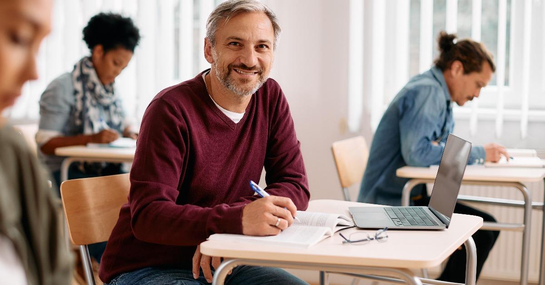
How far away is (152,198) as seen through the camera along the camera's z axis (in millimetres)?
1327

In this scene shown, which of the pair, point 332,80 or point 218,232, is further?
point 332,80

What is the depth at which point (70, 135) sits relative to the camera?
3.04 metres

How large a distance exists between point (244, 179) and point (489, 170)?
1.23 m

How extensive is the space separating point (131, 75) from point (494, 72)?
2243 mm

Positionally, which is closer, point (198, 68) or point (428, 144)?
point (428, 144)

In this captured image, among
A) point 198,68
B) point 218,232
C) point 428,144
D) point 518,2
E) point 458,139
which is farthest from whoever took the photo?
point 198,68

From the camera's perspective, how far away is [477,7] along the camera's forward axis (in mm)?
3086

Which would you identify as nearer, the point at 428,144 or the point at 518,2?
the point at 428,144

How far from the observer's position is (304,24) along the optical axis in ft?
10.8

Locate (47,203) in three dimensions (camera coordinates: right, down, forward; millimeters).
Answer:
(-201, 54, 508)

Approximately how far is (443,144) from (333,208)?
1.11 m

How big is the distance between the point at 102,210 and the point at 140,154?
266 millimetres

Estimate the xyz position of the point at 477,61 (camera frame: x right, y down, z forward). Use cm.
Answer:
(94, -37, 261)

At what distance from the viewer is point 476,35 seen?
3102 millimetres

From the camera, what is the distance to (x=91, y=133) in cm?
301

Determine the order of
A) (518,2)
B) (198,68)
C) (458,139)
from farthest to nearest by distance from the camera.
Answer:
1. (198,68)
2. (518,2)
3. (458,139)

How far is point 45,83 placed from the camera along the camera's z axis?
3926 millimetres

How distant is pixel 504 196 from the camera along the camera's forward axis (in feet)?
10.1

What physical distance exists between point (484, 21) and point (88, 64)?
218 centimetres

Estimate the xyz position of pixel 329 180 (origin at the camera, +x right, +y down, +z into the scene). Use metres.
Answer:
(0.34, 0.22, 3.38)

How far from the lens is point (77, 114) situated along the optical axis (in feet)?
9.92

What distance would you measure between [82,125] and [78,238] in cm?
168
